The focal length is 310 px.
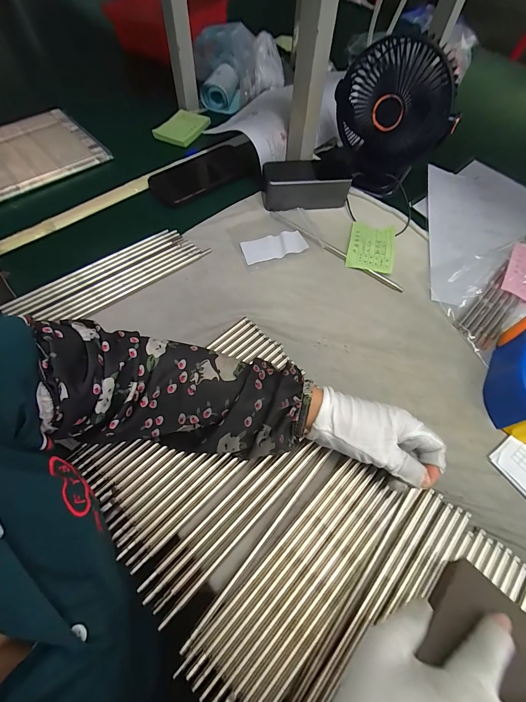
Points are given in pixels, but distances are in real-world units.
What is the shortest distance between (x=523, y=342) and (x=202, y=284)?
384 millimetres

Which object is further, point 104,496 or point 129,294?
point 129,294

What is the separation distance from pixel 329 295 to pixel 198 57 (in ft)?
2.230

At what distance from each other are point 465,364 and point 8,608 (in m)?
0.446

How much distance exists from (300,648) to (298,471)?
0.420 feet

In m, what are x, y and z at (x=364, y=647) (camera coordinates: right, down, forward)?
(0.066, 0.191, 0.201)

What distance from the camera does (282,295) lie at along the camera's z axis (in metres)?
0.410

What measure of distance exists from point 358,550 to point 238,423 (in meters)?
0.153

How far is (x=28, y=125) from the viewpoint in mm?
574

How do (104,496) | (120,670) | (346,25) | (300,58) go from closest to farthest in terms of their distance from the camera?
(120,670) < (104,496) < (300,58) < (346,25)

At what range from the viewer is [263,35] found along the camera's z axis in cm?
56.8

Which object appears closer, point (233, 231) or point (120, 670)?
point (120, 670)

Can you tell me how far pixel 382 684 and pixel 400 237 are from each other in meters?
0.492

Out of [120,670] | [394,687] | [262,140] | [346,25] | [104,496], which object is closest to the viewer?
[394,687]

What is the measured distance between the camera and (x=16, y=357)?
20.4cm

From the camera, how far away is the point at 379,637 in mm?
202

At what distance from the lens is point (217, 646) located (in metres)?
0.238

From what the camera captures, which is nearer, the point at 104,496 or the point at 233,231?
the point at 104,496

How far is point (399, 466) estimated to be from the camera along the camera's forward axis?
0.263m

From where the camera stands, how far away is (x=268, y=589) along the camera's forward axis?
25.7 cm

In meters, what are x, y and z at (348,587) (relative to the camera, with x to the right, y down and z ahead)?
(0.071, 0.197, 0.259)

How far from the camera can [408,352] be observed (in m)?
0.382

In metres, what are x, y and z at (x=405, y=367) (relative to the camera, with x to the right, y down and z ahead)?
(0.169, 0.019, 0.370)
